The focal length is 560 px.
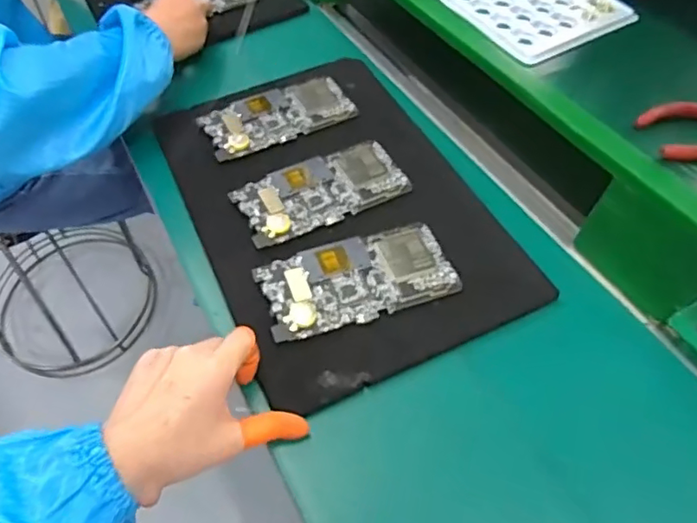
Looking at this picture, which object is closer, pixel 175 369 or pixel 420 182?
pixel 175 369

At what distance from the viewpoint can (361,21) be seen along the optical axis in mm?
693

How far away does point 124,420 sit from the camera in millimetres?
355

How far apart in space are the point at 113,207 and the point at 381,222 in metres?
0.487

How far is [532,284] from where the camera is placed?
48.1 centimetres

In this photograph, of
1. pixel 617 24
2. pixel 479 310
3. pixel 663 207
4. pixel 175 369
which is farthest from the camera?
pixel 617 24

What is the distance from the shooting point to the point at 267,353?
426 mm

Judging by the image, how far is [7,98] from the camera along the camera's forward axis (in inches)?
15.04

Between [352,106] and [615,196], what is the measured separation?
0.258 meters

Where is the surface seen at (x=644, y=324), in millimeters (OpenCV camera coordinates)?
(223, 45, 469)

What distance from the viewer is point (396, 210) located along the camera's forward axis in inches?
19.96

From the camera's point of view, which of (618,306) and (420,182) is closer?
(618,306)

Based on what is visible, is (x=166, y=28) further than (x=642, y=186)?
Yes

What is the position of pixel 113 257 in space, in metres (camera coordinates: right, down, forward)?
(-0.625, -0.012, 1.418)

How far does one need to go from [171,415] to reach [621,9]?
0.514m

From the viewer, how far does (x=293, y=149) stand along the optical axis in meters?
0.539

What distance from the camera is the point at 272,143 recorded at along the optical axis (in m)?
0.540

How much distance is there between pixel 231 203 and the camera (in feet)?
1.625

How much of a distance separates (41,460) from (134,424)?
5.6 centimetres

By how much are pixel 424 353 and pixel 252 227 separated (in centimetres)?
17.5

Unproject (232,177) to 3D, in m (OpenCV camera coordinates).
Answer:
(-0.112, -0.081, 0.514)

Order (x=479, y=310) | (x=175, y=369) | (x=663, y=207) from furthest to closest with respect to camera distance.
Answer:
(x=479, y=310)
(x=663, y=207)
(x=175, y=369)

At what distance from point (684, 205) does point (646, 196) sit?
0.024 m
